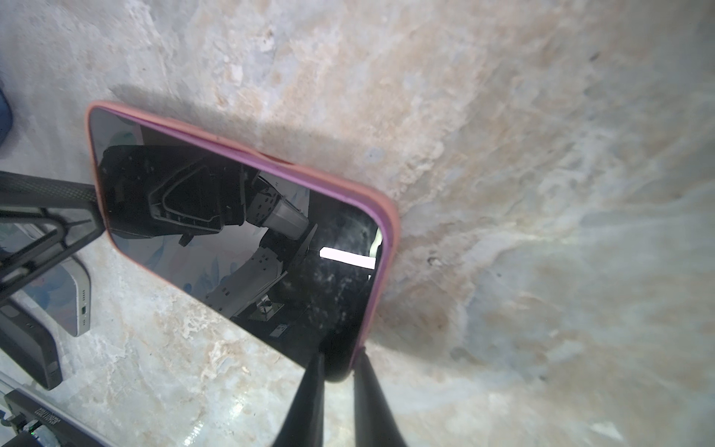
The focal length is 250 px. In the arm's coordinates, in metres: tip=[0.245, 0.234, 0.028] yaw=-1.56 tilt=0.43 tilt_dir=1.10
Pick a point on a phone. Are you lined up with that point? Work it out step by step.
Phone: at (272, 238)
Going straight down, the gripper lands at: (338, 361)
Error right in the picture ≈ -0.027 m
Error up in the picture ≈ 0.044 m
Picture right, in the arm's axes = (cos(yaw), sin(yaw)) = (cos(-1.56), sin(-1.56)) = (0.011, -1.000)
Picture up, in the arm's axes = (-sin(yaw), cos(yaw)) = (1.000, 0.011)
Move = error right · picture right + error up · picture up = -0.027 · (0.011, -1.000) + 0.044 · (1.000, 0.011) = (0.044, 0.027) m
New position = tip + move = (0.245, 0.234) + (0.044, 0.027) = (0.289, 0.261) m
Length of the move = √(0.044² + 0.027²) = 0.052 m
Lined up (within 0.02 m)? 0.052 ≥ 0.02, so no
